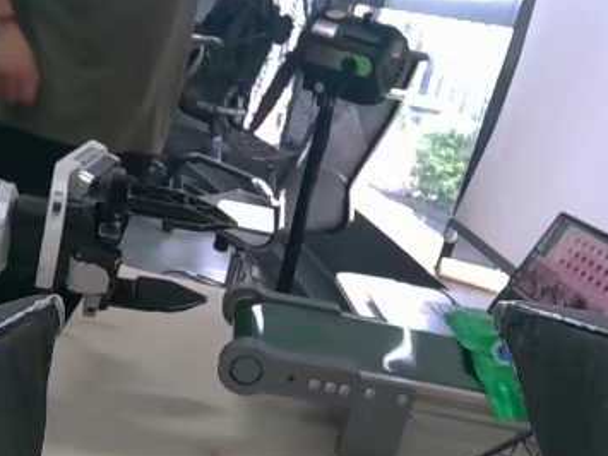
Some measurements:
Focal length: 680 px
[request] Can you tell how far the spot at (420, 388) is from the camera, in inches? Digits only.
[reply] 18.8
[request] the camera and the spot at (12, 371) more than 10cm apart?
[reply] No.
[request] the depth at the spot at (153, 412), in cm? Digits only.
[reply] 47.6
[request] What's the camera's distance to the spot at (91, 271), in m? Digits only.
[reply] 0.415
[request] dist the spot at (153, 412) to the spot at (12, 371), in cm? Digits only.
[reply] 42.3
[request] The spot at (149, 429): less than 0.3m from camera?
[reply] No.
